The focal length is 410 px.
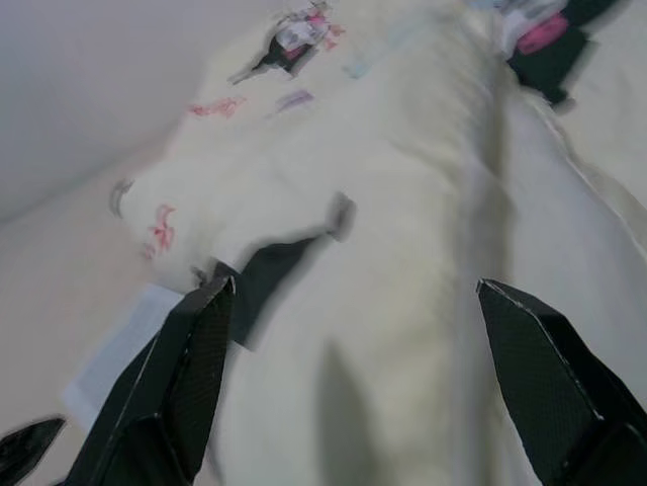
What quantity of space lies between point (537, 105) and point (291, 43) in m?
0.61

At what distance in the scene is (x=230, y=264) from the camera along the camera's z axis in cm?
25.0

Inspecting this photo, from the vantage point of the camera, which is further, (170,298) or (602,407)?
(170,298)

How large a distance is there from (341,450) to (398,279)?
2.39 inches

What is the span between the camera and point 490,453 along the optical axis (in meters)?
0.12

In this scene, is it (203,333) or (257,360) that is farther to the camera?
(257,360)

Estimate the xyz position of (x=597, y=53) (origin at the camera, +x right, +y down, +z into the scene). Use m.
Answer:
(0.199, -0.131, 0.291)

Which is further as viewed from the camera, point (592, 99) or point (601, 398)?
point (592, 99)

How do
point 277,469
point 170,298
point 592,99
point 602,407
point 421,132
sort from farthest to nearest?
point 170,298
point 592,99
point 421,132
point 277,469
point 602,407

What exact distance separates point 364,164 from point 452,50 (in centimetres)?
10.3

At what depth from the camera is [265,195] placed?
0.26m

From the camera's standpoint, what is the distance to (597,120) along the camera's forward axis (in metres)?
0.26

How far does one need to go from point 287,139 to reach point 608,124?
7.98 inches

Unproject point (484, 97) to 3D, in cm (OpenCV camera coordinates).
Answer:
(8.9, -7.5, 22.1)

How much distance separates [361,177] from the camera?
19.8 centimetres

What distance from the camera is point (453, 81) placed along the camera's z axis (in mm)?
222

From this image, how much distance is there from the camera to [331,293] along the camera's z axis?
168 mm

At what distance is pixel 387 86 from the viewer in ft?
0.76

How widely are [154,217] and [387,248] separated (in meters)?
0.32

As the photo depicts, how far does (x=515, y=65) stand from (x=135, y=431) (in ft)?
1.23

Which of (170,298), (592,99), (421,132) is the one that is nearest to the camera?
(421,132)

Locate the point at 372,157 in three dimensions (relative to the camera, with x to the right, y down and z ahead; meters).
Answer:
(0.025, -0.039, 0.202)

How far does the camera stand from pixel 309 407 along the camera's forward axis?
0.14m
